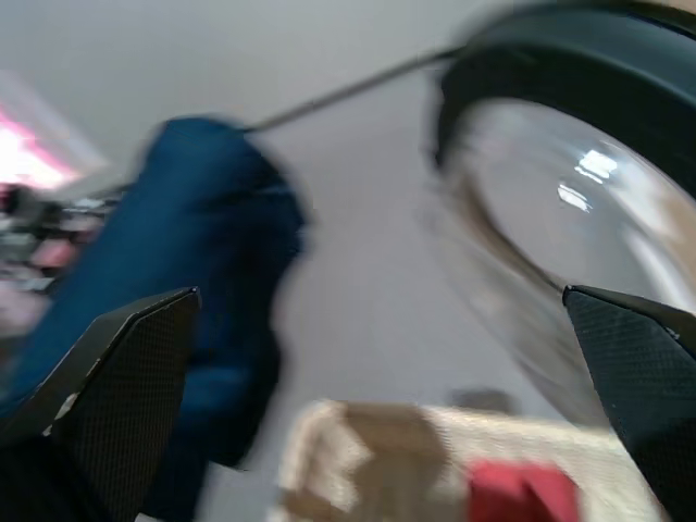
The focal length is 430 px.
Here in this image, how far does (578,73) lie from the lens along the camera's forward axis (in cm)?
23.6

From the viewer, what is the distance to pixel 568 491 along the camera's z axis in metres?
0.34

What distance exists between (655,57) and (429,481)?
370 mm

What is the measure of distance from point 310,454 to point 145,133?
7.079 ft

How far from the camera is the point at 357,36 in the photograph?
1642 mm

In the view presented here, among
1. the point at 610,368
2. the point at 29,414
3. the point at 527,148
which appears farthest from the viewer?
the point at 527,148

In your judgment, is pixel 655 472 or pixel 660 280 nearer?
pixel 655 472

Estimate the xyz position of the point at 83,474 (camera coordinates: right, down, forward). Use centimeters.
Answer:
(-3.9, 3.2, 6.3)

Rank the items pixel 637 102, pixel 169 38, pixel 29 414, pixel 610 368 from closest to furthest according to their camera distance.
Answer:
1. pixel 29 414
2. pixel 610 368
3. pixel 637 102
4. pixel 169 38

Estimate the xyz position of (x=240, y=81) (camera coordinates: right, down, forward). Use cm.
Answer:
(-46.0, -78.1, 185.4)

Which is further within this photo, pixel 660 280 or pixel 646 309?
pixel 660 280

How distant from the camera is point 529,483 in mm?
343

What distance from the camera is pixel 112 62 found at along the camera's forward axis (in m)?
1.85

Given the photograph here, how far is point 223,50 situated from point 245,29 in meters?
0.14

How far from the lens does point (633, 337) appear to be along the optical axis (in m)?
0.08

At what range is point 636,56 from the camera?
211mm

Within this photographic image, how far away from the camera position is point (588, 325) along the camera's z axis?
94mm

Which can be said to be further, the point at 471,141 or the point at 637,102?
the point at 471,141

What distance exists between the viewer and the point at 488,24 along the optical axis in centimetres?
30.0

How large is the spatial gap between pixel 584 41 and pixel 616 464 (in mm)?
299

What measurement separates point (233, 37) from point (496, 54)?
1703mm

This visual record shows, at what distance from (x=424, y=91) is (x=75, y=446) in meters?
1.66

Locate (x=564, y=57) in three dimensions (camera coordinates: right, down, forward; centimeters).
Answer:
(12.4, -11.5, 23.9)
